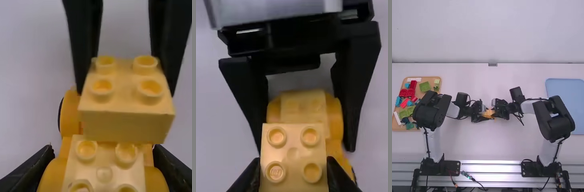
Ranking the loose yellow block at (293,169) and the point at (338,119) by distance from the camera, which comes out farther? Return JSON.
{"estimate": "point at (338,119)"}
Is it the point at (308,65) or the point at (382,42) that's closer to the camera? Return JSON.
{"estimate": "point at (308,65)"}
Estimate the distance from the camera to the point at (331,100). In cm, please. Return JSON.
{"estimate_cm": 12.6}
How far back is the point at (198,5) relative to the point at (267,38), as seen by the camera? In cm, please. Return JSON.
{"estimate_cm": 16.9}
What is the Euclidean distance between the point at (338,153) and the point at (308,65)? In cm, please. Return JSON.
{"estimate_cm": 7.7}
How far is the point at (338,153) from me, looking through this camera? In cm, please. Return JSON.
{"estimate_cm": 11.2}
